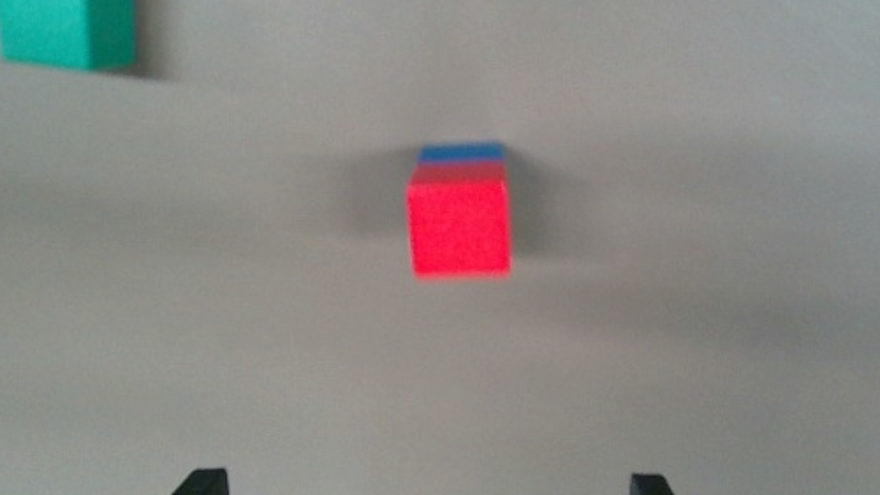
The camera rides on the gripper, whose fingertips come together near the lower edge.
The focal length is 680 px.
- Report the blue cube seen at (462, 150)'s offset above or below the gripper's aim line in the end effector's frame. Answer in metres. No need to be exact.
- 0.09 m up
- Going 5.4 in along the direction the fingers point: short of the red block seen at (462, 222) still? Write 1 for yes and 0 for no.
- 1
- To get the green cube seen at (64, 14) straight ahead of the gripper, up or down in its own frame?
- up
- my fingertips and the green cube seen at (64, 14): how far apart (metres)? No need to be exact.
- 0.33 m
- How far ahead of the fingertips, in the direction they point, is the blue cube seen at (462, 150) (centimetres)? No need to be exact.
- 26 cm
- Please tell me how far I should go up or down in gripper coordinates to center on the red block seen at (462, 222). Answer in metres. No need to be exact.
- 0.05 m up
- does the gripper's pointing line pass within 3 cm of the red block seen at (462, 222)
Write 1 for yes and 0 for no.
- 0
